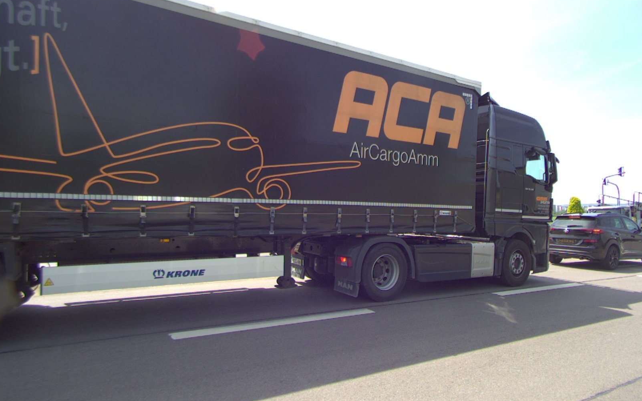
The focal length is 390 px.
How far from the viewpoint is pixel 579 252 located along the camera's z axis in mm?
11816

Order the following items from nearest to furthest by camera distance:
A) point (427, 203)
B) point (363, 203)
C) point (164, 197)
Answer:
point (164, 197) → point (363, 203) → point (427, 203)

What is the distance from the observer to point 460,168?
759 centimetres

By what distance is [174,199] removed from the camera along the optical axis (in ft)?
16.3

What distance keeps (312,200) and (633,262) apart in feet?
41.6

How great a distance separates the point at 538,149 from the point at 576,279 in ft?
10.3

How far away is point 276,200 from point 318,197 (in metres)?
0.69

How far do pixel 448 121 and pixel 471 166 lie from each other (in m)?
0.98

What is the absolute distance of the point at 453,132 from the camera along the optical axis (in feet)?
24.3

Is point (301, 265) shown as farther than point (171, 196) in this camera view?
Yes

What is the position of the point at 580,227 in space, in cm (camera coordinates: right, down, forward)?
(772, 79, 1161)

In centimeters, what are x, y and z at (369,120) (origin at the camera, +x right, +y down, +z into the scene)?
(77, -124, 636)

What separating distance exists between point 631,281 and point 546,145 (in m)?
3.67

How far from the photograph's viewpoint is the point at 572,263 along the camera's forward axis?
12.0 metres

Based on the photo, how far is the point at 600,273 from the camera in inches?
405

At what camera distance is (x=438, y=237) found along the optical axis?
8.81 meters

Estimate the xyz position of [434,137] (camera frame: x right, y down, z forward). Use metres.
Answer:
(2.08, -1.11, 7.21)

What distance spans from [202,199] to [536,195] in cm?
738

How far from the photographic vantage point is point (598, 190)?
1397 inches

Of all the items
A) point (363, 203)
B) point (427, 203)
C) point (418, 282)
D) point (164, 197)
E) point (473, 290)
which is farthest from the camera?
point (418, 282)

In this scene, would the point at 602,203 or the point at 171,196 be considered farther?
the point at 602,203

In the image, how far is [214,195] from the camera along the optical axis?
515cm

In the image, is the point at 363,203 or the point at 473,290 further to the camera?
the point at 473,290
